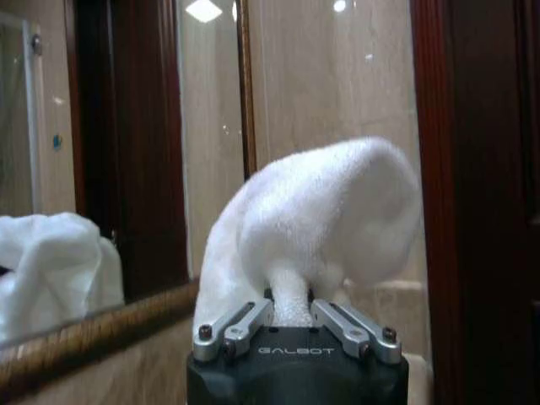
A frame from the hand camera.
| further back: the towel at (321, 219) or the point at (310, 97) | The point at (310, 97) |
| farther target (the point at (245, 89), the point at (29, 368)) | The point at (245, 89) |
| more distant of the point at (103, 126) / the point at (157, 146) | The point at (103, 126) |
